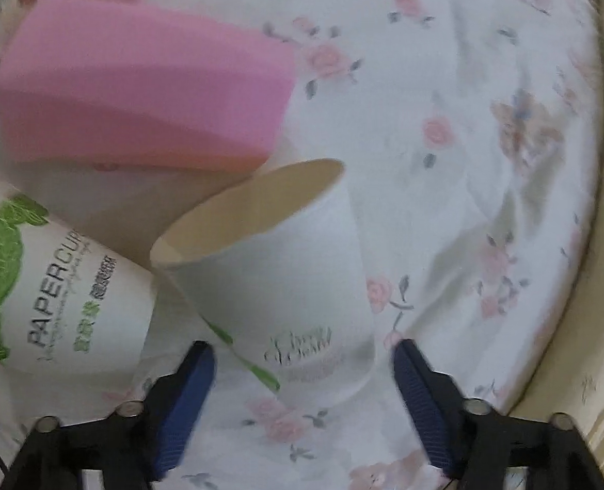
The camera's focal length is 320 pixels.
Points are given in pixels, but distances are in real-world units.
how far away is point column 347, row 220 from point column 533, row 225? about 16.6 cm
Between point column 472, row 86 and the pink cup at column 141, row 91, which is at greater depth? point column 472, row 86
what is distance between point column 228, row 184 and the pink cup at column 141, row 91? about 6.2 cm
